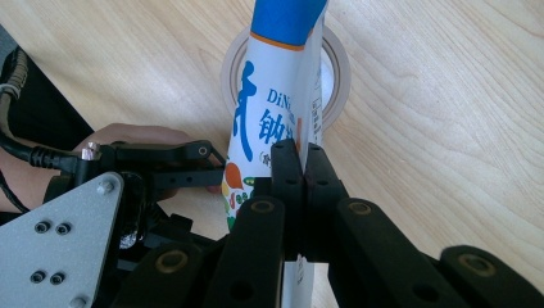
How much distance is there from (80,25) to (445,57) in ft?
1.14

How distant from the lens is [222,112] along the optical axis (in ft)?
0.88

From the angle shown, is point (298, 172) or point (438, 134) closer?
point (298, 172)

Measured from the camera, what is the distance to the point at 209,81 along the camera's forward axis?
0.27 metres

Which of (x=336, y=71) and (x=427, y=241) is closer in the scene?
(x=336, y=71)

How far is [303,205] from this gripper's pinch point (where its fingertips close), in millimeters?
32

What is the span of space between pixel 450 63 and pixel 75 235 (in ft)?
0.95

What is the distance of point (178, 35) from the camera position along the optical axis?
0.875 feet

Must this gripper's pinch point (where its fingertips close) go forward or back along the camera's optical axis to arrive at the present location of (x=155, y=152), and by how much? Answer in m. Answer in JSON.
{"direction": "forward", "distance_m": 0.050}

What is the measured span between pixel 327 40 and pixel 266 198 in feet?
0.40

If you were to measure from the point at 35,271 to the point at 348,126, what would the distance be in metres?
0.23

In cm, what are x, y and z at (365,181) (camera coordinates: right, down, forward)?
(8.7, 2.6, 25.9)

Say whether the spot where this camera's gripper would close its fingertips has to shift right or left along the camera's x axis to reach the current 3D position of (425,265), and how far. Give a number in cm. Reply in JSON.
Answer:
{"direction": "right", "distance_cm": 2.0}

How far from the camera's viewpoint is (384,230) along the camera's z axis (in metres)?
0.06

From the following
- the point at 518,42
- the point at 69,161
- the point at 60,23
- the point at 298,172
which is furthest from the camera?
the point at 60,23

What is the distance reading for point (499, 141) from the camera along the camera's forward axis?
0.24 meters

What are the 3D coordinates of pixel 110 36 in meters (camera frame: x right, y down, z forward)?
(-0.160, -0.117, 0.275)

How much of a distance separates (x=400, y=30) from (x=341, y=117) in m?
0.09

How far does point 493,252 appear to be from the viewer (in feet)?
0.82

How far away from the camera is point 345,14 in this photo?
0.808 feet

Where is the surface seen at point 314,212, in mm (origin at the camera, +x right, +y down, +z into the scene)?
(12, 16, 79)

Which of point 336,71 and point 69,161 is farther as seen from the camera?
point 336,71

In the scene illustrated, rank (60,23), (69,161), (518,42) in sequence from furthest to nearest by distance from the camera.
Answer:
(60,23) > (518,42) > (69,161)

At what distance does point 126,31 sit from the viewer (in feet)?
0.90

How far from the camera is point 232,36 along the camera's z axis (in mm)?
261

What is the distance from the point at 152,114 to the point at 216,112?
2.62 inches

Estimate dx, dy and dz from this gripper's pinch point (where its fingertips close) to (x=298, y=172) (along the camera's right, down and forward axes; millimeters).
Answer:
(0, -1, -25)
